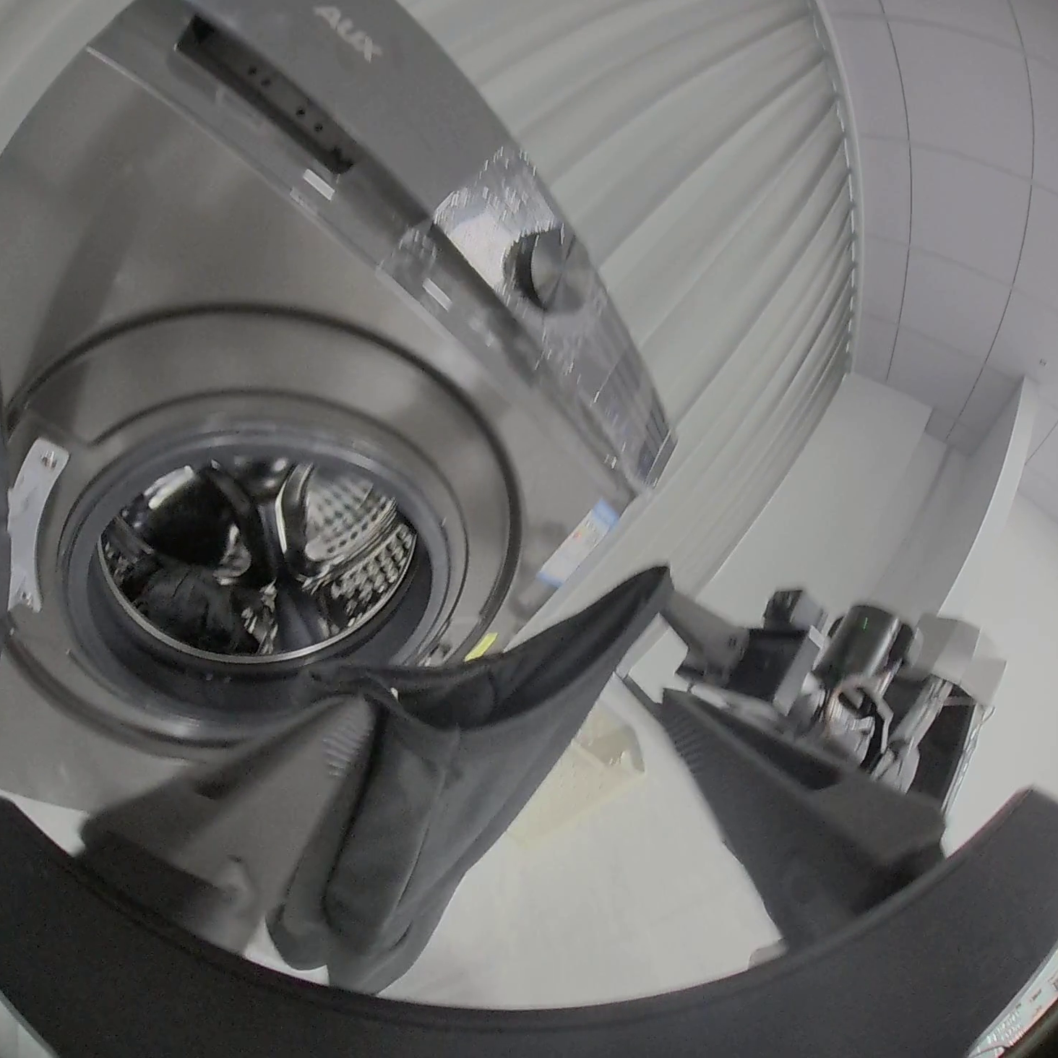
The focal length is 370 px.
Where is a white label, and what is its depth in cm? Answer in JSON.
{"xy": [600, 520], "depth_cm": 42.8}
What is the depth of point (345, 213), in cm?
15.1
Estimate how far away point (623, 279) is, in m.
0.757
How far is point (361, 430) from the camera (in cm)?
23.5
